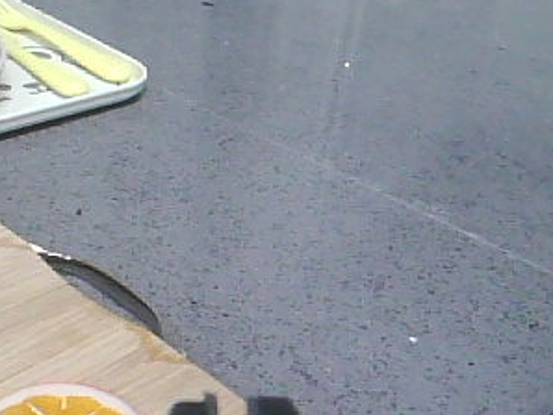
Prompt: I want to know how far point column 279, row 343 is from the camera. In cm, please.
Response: 40.1 centimeters

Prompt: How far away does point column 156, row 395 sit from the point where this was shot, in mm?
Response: 336 millimeters

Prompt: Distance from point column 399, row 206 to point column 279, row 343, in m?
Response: 0.156 meters

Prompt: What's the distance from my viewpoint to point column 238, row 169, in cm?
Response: 53.8 centimeters

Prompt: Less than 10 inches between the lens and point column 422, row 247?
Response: no

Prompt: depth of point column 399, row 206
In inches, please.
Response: 20.7 inches

